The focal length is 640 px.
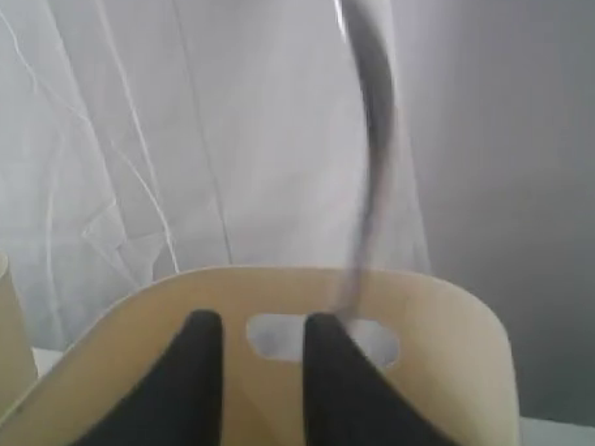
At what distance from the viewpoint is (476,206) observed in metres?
0.44

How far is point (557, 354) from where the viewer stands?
47.5 centimetres

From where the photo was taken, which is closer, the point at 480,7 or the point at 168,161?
the point at 480,7

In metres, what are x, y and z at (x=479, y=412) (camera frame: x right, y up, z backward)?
(0.077, -0.080, -0.286)

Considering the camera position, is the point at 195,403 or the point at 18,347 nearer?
the point at 195,403

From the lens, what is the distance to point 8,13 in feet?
1.67

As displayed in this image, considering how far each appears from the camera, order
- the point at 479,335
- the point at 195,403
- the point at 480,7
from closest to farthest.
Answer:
the point at 195,403
the point at 479,335
the point at 480,7

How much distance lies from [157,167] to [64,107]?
0.10 m

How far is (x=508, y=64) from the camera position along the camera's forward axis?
39.0cm

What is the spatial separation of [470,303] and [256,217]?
0.843 feet

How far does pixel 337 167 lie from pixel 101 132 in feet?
0.69

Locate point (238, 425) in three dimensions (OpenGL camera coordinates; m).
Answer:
(-0.035, -0.117, -0.380)

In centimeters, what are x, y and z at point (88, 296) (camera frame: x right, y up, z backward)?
(-21.2, -7.5, -64.8)

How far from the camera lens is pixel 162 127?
510 millimetres

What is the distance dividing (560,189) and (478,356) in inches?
6.93

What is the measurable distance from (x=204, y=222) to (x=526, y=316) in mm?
258

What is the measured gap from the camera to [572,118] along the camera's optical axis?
39.3 centimetres

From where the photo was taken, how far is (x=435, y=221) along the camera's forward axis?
459 millimetres

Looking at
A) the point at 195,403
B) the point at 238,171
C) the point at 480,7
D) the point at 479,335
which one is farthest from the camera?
the point at 238,171

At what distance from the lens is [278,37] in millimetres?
437

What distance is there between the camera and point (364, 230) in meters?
0.48

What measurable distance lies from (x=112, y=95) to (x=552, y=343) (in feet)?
1.25

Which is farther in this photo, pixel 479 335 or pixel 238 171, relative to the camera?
pixel 238 171
